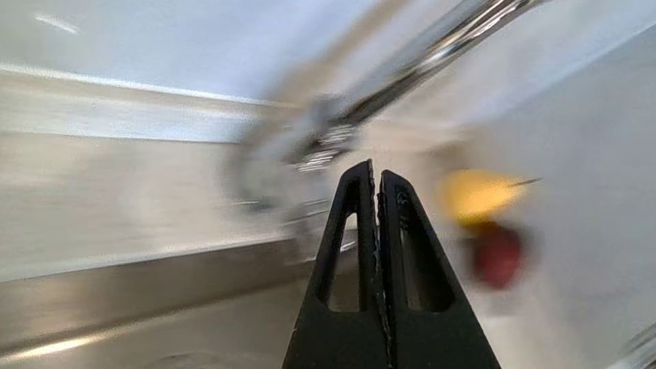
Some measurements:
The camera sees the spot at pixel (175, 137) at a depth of 0.333 metres.
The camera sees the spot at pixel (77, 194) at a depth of 0.267 metres.
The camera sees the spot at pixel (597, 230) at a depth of 0.531 metres.
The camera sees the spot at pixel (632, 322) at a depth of 0.508 metres.
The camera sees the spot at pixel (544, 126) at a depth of 0.569 metres.
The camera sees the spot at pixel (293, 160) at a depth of 0.359 metres.
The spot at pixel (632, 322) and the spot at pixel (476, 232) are 0.211 metres apart.
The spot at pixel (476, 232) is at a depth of 0.534 metres.
